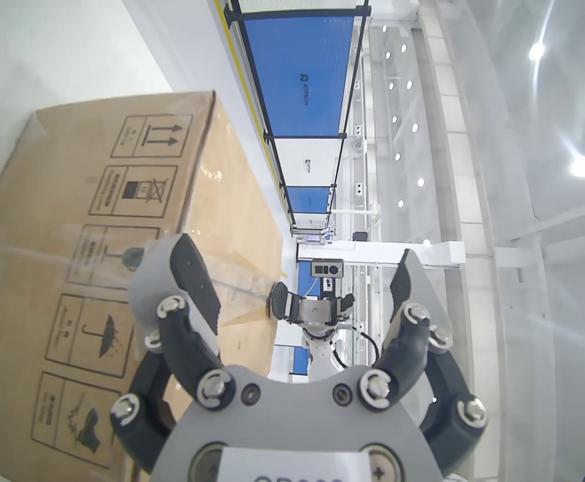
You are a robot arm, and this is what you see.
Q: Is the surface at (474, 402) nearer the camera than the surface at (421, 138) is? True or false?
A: true
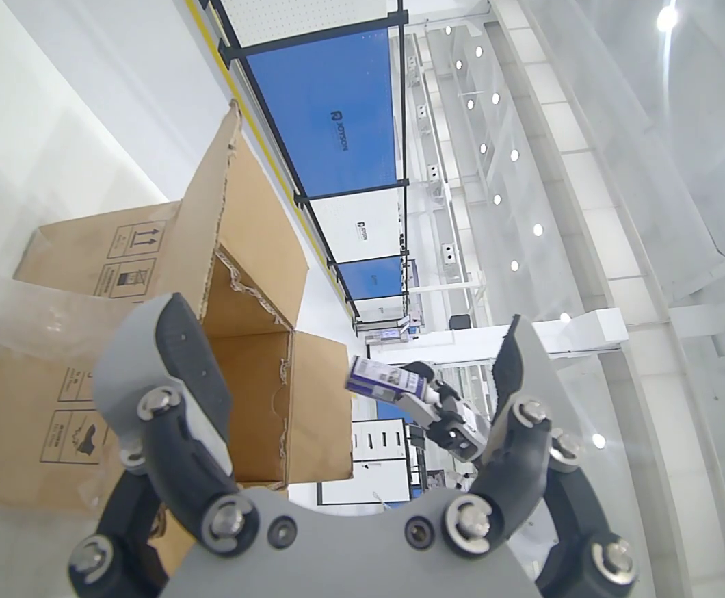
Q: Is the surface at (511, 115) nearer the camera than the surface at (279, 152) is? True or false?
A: false
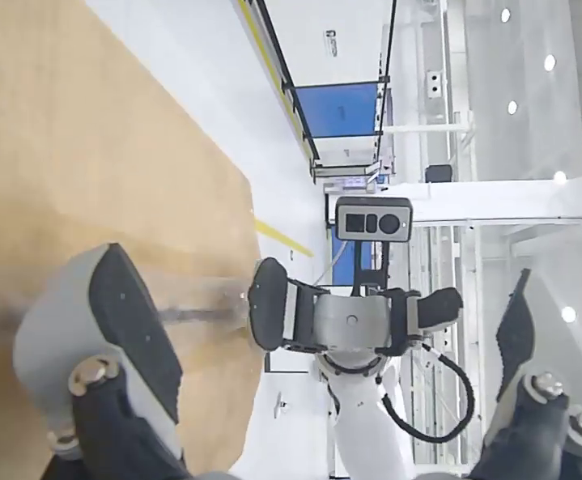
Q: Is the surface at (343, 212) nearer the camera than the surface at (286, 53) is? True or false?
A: true
